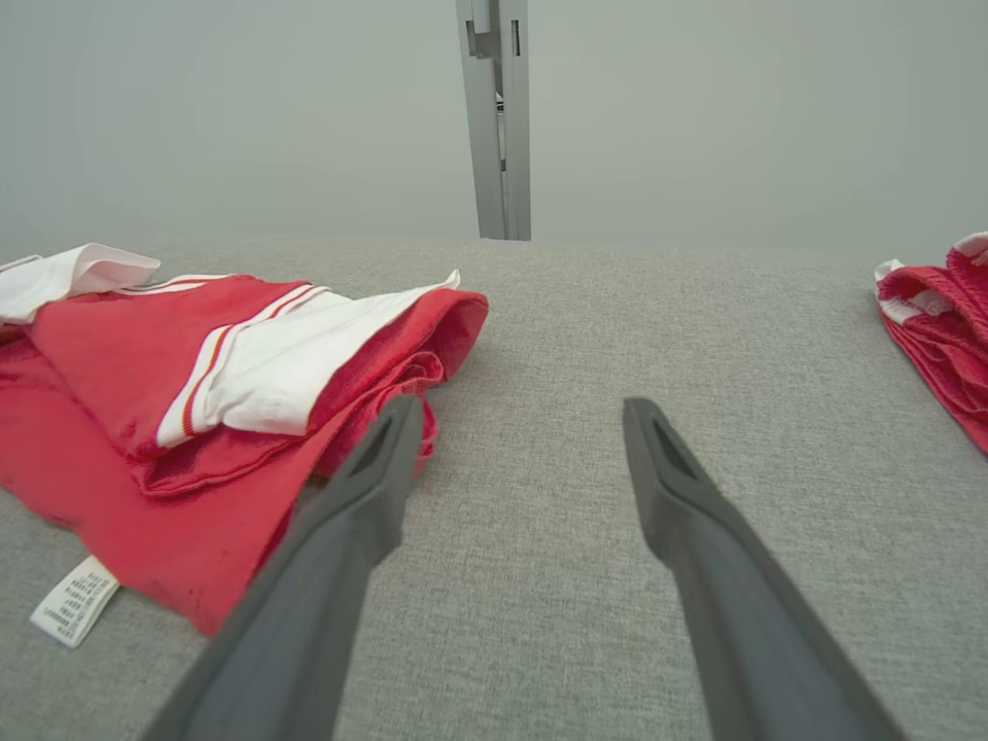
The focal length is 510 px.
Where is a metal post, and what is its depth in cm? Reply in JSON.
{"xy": [494, 114], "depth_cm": 63.6}
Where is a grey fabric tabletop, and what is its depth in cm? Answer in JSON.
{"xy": [567, 339], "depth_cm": 28.0}
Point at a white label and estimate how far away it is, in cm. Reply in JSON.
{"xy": [73, 601], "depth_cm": 17.5}
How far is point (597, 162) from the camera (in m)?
0.644
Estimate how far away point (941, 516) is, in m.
0.184
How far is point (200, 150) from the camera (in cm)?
73.2
